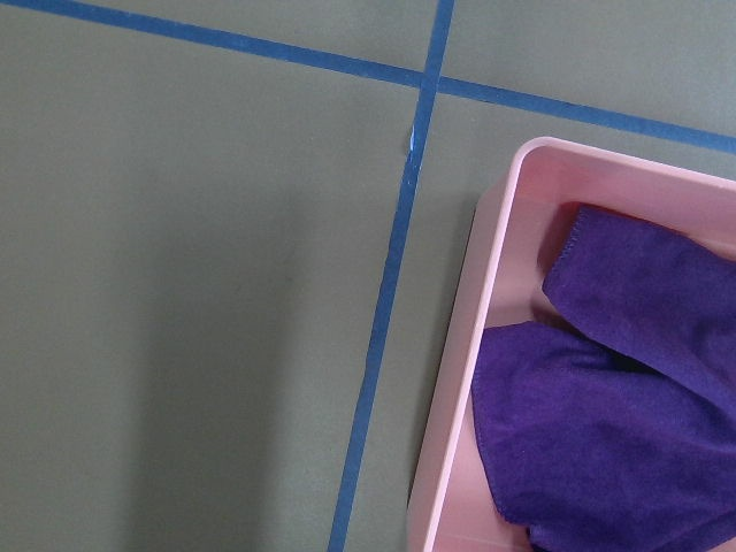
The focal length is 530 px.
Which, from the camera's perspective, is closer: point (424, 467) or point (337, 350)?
point (424, 467)

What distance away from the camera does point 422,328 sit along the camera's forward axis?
1.118ft

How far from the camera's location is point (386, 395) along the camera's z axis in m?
0.342

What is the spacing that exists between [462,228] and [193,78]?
0.630 ft

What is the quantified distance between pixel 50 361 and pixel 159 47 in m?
0.209

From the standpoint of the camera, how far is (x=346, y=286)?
33.8cm

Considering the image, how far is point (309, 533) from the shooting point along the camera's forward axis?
34.4 cm

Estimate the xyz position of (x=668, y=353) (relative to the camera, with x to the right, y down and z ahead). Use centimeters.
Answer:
(17.2, 4.6, 30.5)

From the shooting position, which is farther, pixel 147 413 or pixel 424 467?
pixel 147 413

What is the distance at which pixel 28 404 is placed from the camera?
1.107 feet

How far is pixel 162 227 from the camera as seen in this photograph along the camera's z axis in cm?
33.4

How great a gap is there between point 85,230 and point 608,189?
309mm

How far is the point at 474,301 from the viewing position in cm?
25.8

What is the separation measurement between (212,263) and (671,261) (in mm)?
285

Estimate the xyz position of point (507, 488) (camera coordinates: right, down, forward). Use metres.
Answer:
(0.089, 0.138, 0.342)

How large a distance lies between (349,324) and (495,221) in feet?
0.428

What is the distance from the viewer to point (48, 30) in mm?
327

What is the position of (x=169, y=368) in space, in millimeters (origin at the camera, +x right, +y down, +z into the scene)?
(-127, 60, 338)

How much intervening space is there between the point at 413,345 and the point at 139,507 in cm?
20.5

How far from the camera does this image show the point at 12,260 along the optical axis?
33.3 centimetres
